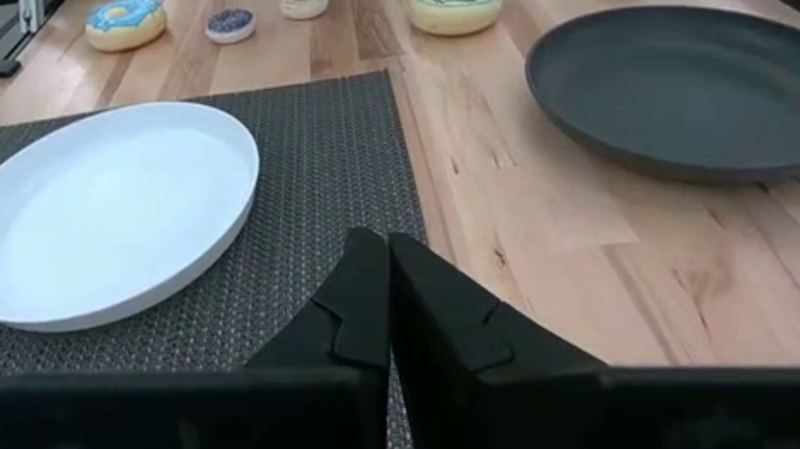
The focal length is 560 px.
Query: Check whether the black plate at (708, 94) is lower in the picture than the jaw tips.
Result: No.
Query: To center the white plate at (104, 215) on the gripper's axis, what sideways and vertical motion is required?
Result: You'd move 15.8 centimeters to the left and 10.4 centimeters down.
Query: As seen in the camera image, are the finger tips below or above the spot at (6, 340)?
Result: The finger tips appear above the spot at (6, 340) in the camera image.
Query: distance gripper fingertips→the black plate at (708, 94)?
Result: That's about 35.7 centimeters.
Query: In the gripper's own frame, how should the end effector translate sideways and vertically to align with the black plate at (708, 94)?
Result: Aligning the claw with the black plate at (708, 94) in the end effector's frame takes 23.8 centimeters to the right and 3.4 centimeters down.
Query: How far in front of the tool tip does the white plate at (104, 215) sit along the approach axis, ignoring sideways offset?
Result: Around 22.4 centimeters to go.
